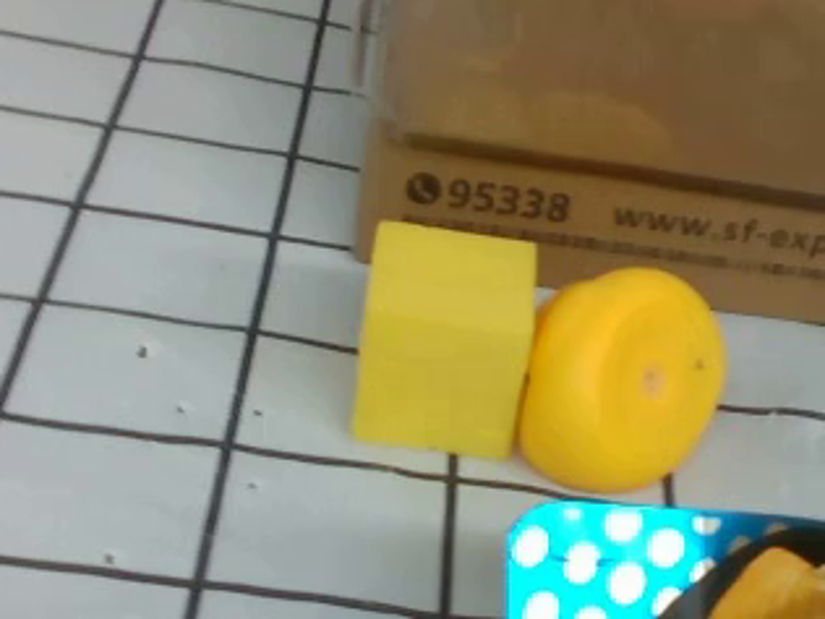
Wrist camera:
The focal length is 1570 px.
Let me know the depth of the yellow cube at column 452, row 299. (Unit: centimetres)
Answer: 33.4 centimetres
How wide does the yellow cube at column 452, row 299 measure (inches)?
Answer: 1.4 inches
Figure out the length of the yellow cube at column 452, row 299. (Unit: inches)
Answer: 1.9 inches
